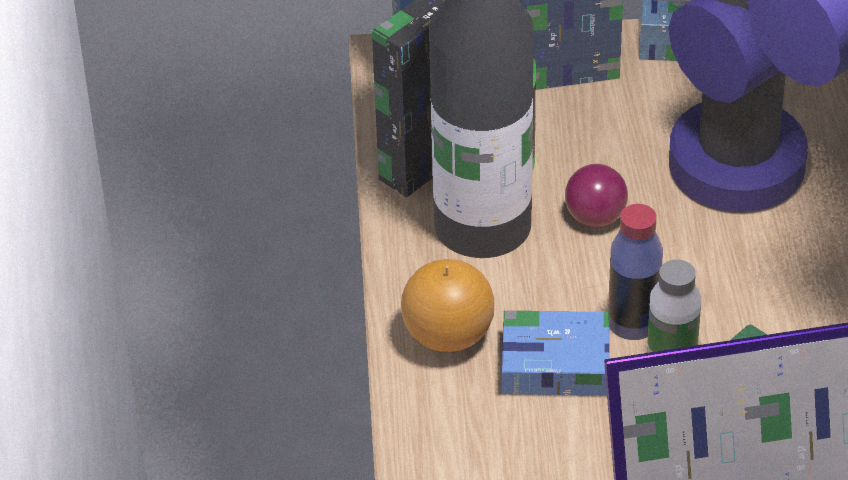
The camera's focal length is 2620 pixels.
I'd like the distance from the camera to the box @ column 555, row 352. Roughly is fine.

Approximately 2.2 meters.

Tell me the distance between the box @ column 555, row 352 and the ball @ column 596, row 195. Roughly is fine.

Approximately 0.2 meters.

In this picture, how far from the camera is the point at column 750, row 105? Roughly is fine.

Approximately 2.3 meters.

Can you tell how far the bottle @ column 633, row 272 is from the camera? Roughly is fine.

Approximately 2.2 meters.

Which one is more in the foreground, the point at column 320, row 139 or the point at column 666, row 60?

The point at column 666, row 60.

